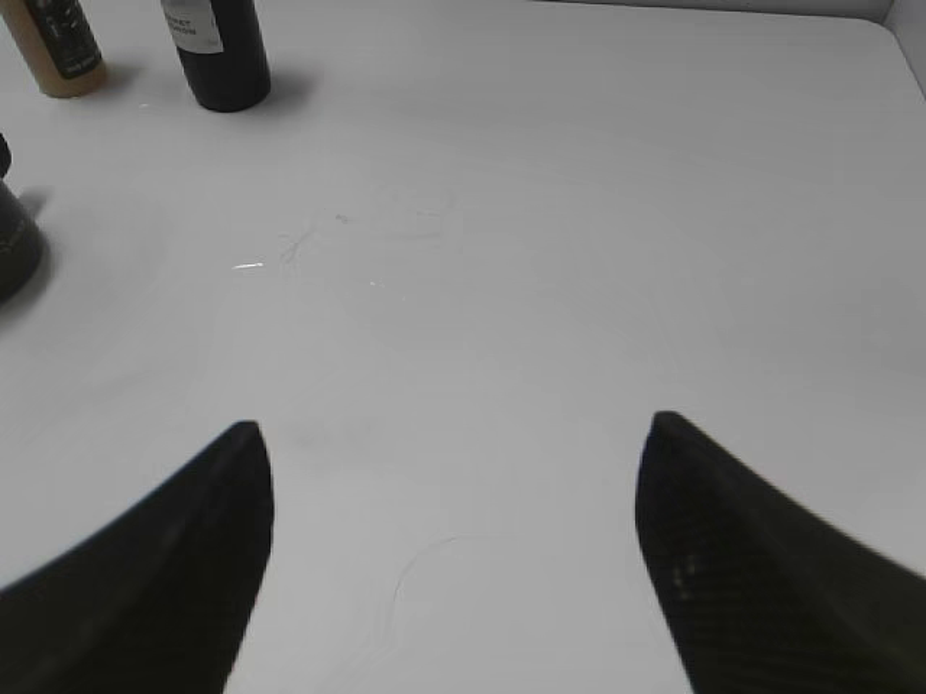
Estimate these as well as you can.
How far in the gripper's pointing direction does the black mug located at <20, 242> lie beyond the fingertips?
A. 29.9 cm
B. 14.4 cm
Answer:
A
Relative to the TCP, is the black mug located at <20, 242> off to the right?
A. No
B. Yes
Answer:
A
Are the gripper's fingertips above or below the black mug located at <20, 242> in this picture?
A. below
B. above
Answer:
A
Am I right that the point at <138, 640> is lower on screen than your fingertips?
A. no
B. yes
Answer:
B
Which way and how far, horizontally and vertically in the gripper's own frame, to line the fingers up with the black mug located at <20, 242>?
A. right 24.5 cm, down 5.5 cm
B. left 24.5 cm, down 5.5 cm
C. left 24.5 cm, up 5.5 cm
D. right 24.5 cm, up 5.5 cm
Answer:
B
